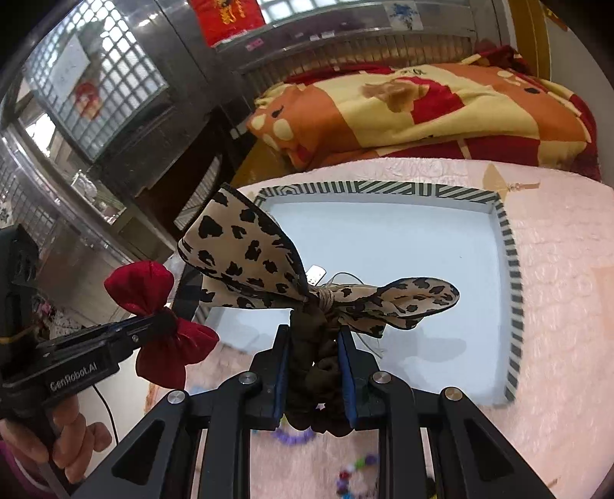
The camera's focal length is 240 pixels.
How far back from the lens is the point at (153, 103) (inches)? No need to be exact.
19 inches
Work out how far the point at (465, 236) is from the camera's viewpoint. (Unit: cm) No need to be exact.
22 centimetres
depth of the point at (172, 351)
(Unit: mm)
151 millimetres
